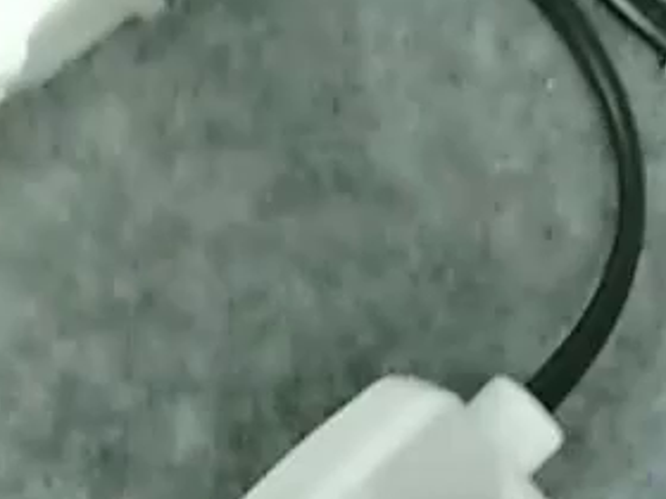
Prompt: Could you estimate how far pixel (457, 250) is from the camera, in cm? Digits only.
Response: 14.1

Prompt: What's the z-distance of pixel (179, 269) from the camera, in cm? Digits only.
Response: 14.0

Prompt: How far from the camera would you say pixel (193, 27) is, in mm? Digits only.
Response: 142

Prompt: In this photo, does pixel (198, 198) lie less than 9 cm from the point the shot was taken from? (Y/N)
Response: N

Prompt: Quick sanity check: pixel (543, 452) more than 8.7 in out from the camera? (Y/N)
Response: N

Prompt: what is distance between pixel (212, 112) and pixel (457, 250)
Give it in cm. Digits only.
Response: 3.6

